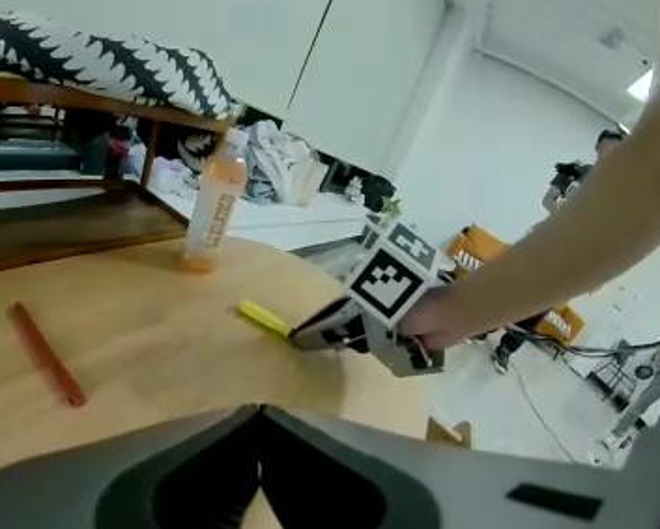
<question>Depth of the spot at pixel column 60, row 270 minus depth of the red stick near column 45, row 356, in m? Just the number.</question>
<answer>0.093</answer>
<question>Can you see the orange drink bottle?</question>
<answer>yep</answer>
